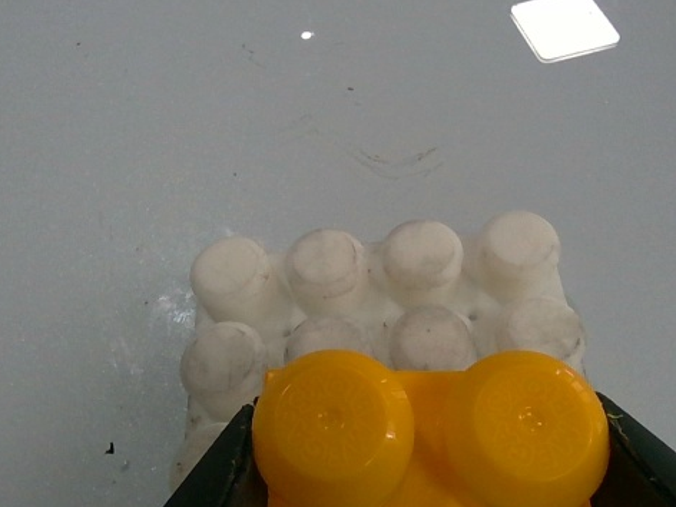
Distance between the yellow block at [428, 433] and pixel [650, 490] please About 3.6 cm apart.
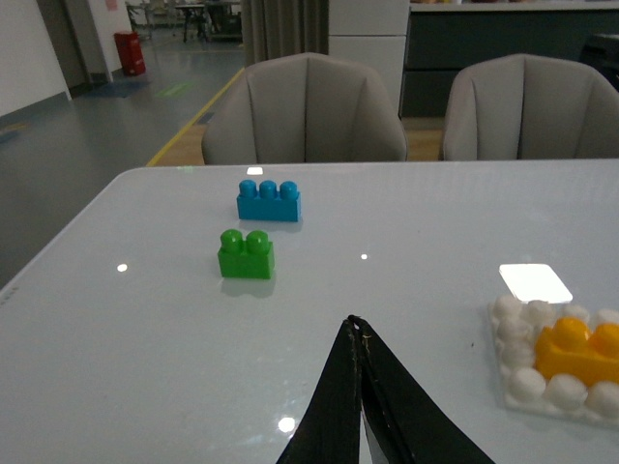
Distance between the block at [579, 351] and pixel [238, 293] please About 35.3 cm apart.
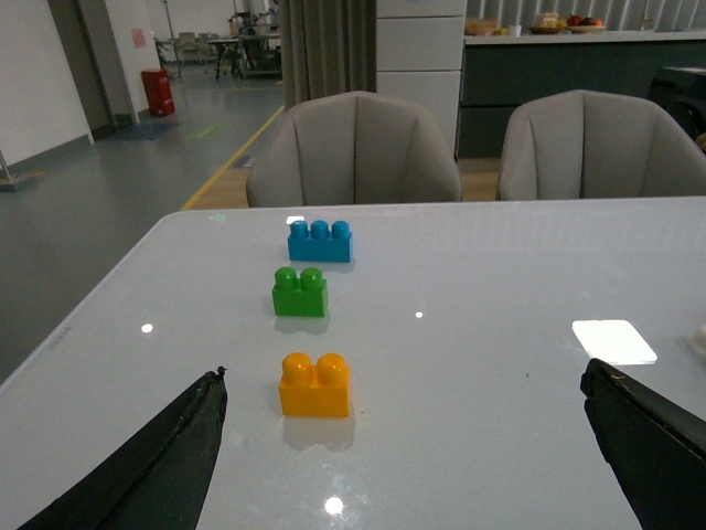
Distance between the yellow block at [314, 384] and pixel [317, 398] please About 1.4 cm apart.
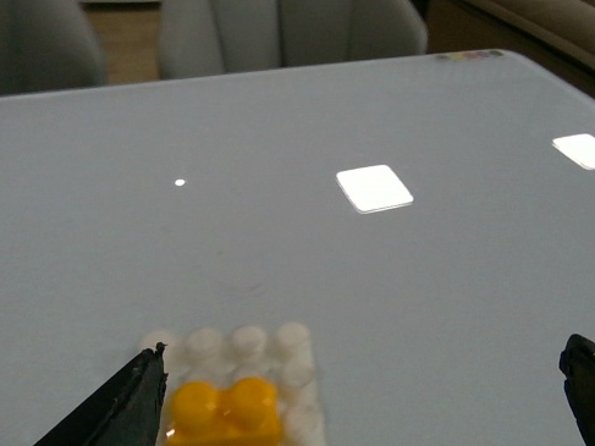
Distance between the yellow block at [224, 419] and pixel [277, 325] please About 12.1 cm apart.
